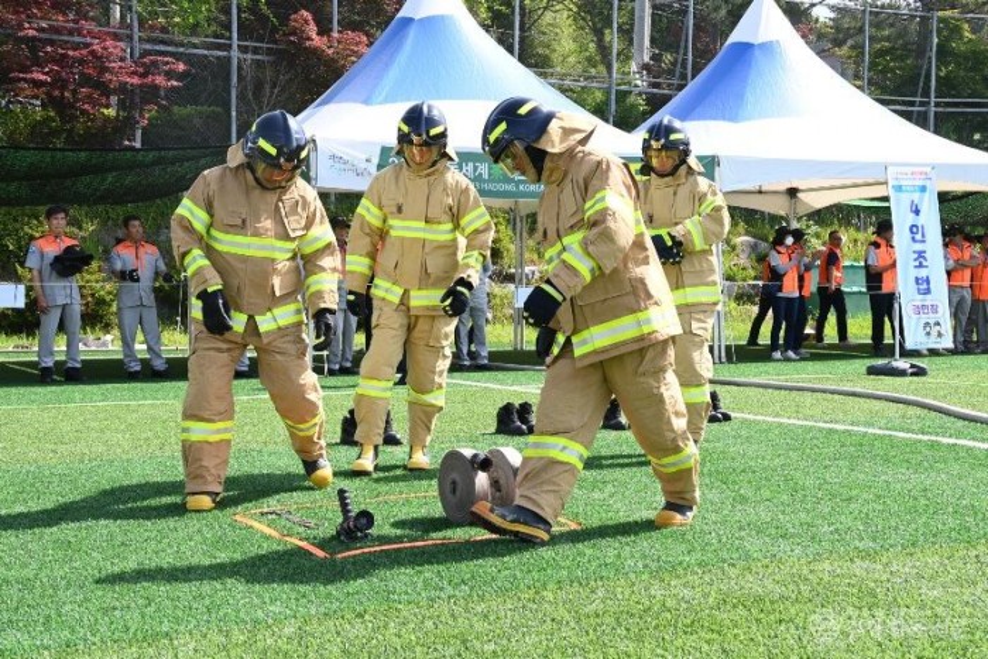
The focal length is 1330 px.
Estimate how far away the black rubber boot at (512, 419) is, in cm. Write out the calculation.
Opposite edges: (511, 402), (511, 436)
Actual size ≈ 24.6 cm
Apparent size = 436 - 402 = 34 px
Distance = focal length * actual size / apparent size = 1330 * 24.6 / 34 = 962.3 cm
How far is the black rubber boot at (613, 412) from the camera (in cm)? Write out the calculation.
Opposite edges: (615, 398), (615, 430)
Actual size ≈ 24.9 cm
Apparent size = 430 - 398 = 32 px
Distance = focal length * actual size / apparent size = 1330 * 24.9 / 32 = 1034.9 cm
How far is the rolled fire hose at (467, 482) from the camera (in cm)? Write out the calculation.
Opposite edges: (464, 448), (464, 525)
Actual size ≈ 35.9 cm
Apparent size = 525 - 448 = 77 px
Distance = focal length * actual size / apparent size = 1330 * 35.9 / 77 = 620.1 cm
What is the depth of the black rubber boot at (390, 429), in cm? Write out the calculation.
Opposite edges: (391, 411), (388, 445)
Actual size ≈ 24.5 cm
Apparent size = sqrt((391 - 388)^2 + (445 - 411)^2) = 34 px
Distance = focal length * actual size / apparent size = 1330 * 24.5 / 34 = 958.4 cm
